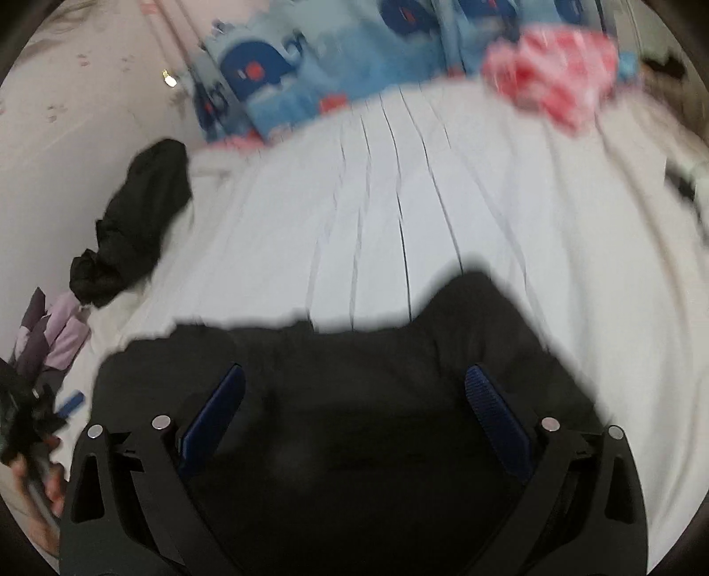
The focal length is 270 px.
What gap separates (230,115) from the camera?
2.618 ft

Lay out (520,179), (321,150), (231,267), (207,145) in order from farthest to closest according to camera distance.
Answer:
1. (207,145)
2. (321,150)
3. (231,267)
4. (520,179)

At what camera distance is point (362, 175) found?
1.544 feet

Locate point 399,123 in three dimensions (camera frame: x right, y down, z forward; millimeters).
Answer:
(105, -367, 522)

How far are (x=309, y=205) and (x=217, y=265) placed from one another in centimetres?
21.6

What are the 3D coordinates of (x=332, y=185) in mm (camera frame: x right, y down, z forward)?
(-38, -194, 488)

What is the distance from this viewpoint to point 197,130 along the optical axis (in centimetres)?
88.0

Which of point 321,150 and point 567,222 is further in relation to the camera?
point 321,150

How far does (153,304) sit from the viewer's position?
0.524 metres

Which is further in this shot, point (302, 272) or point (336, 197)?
point (336, 197)

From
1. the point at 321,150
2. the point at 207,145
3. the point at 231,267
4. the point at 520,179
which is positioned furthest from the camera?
the point at 207,145

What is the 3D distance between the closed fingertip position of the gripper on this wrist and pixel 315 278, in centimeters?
22.2

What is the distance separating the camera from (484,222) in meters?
0.288

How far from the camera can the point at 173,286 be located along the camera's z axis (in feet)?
1.738

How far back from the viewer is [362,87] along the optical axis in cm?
68.9

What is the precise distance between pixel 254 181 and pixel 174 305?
377mm

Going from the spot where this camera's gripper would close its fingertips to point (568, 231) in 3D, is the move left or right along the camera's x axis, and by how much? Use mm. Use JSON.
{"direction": "right", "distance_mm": 231}

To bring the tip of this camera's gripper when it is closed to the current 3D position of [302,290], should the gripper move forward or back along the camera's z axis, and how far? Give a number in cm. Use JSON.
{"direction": "forward", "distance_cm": 20.6}

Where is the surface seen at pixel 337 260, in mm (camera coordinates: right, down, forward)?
(-19, -37, 349)

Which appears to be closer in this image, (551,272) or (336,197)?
(551,272)

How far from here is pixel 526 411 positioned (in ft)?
0.241

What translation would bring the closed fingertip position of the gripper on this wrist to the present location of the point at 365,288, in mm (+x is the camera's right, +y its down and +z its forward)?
(13, -37, 166)

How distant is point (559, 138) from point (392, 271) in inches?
15.75

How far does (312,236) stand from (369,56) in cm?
68.1

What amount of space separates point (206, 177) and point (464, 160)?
746mm

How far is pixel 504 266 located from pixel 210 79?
1.063 m

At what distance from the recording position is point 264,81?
0.660m
